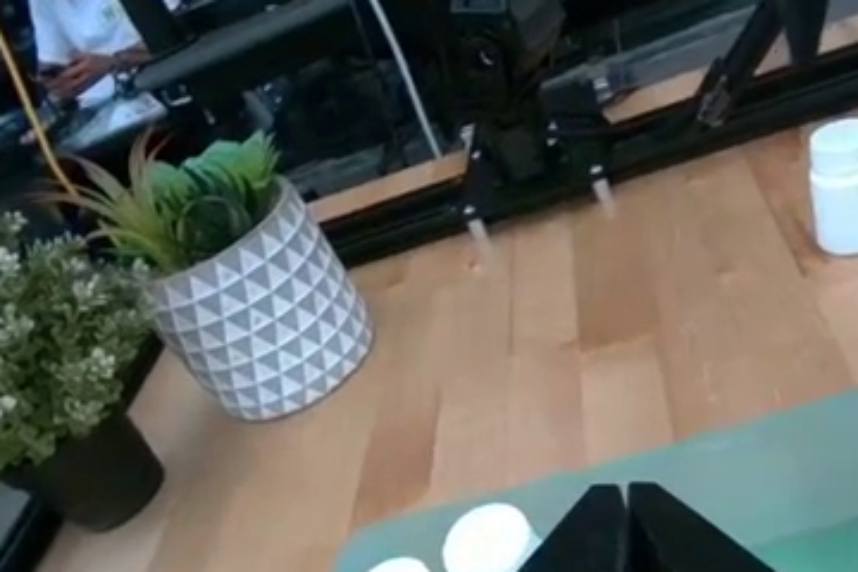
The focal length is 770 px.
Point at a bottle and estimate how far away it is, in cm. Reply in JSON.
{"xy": [847, 177], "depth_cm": 44.2}
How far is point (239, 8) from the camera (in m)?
1.019
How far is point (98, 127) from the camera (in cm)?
214.5
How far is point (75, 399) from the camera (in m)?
0.423
